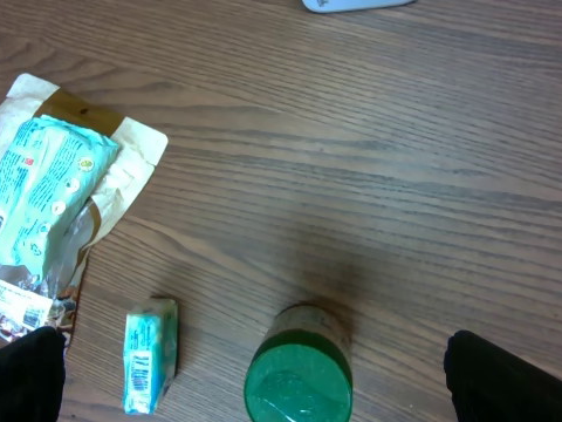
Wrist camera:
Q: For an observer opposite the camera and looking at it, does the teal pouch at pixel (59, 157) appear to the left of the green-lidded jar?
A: no
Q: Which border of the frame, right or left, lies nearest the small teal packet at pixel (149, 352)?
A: left
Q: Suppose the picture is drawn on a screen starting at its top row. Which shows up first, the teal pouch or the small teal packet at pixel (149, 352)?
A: the teal pouch
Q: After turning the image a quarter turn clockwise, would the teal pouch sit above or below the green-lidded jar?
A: above
